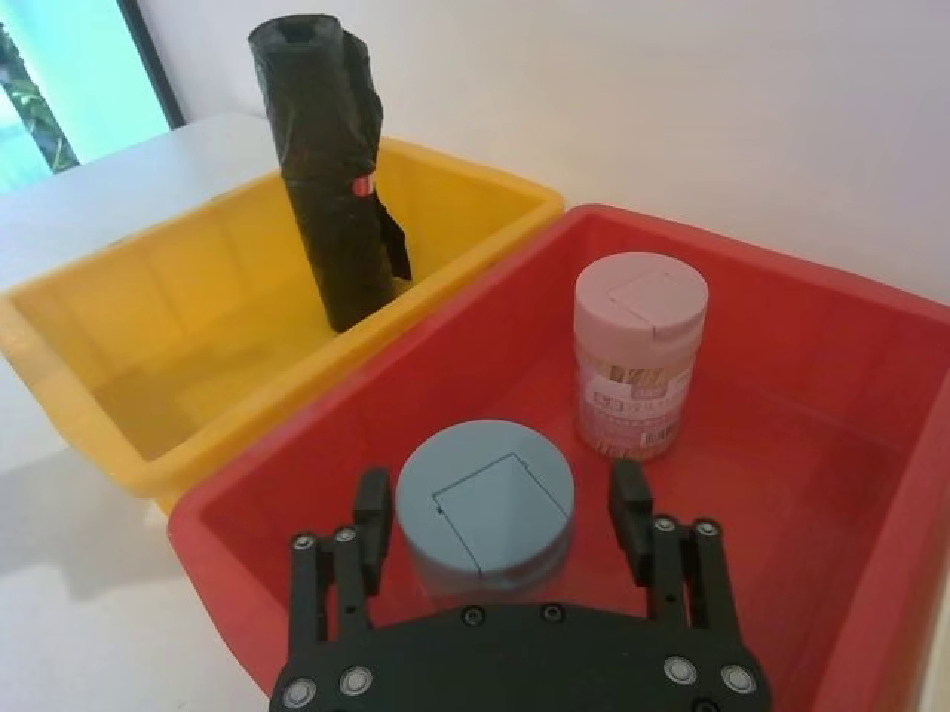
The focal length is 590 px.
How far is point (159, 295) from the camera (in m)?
0.329
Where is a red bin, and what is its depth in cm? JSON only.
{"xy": [772, 447], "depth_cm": 25.7}
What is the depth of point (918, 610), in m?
0.136
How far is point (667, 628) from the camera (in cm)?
10.7
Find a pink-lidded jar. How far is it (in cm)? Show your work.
Pixel: (639, 358)
Edges: (575, 353), (695, 357)
Apparent size = sqrt((695 - 575)^2 + (357 - 353)^2) = 120 px
True size ≈ 4.5 cm
Depth = focal length * true size / apparent size = 590 * 4.5 / 120 = 22.1 cm
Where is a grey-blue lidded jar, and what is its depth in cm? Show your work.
Pixel: (489, 519)
Edges: (395, 506), (575, 506)
Apparent size = 575 - 395 = 180 px
True size ≈ 4.8 cm
Depth = focal length * true size / apparent size = 590 * 4.8 / 180 = 15.7 cm
